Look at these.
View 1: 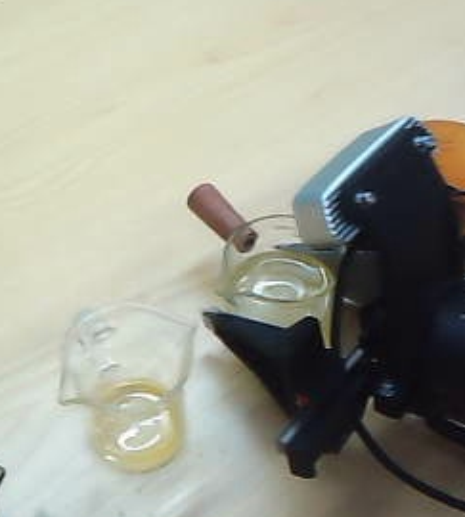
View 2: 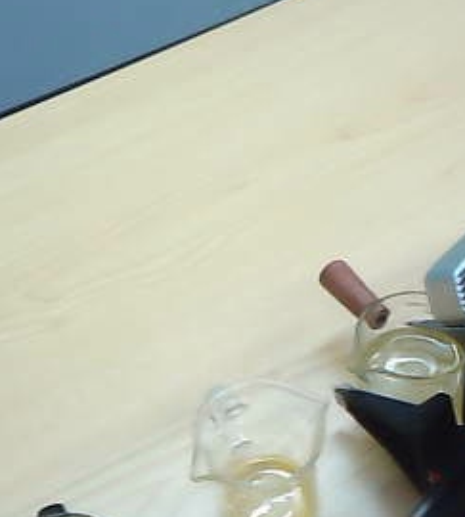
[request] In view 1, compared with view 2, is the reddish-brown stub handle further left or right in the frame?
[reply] Left
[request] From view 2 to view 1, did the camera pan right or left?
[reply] Right
